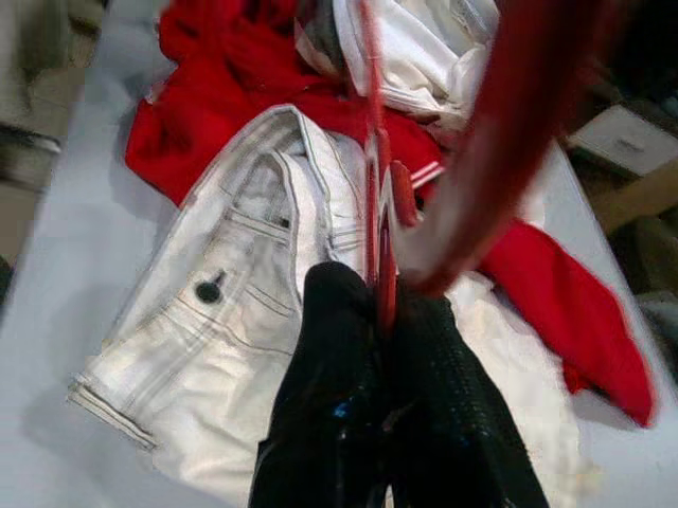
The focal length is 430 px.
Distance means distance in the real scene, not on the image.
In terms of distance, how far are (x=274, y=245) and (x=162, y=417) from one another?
0.14 meters

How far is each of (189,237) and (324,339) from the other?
0.25 metres

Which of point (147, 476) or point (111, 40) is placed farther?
point (111, 40)

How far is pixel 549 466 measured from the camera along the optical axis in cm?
30.5

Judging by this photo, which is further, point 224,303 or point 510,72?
point 224,303

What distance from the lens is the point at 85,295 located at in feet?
0.85

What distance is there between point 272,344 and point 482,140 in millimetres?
214

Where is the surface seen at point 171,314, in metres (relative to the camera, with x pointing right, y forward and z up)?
(-0.095, 0.245, -0.037)

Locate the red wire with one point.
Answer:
(373, 202)

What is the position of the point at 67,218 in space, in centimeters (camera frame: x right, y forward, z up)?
(-17.4, 27.7, 2.1)

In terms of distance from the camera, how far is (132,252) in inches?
11.21

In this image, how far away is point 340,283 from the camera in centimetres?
8.4

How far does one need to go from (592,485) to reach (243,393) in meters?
0.29

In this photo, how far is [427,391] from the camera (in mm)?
61

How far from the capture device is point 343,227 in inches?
10.33

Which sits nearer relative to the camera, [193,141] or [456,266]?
[456,266]

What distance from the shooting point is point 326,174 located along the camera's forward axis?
0.889ft

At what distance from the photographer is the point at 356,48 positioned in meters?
0.31
